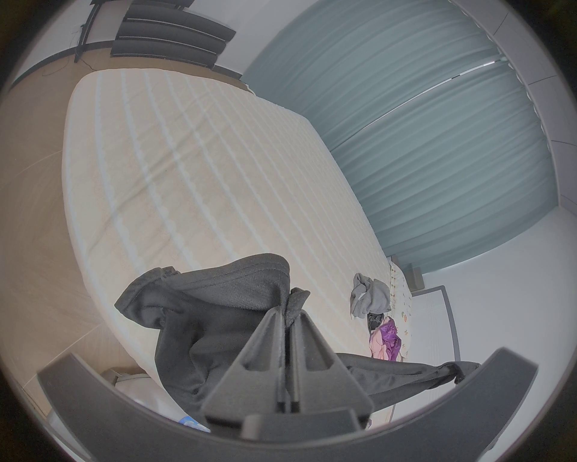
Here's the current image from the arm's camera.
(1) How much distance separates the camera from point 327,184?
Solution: 815 mm
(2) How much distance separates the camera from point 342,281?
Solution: 559 mm
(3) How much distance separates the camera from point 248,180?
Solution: 404 mm
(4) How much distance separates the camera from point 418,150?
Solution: 1041 mm
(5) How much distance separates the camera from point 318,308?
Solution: 414 mm
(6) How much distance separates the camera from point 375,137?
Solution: 1198 mm
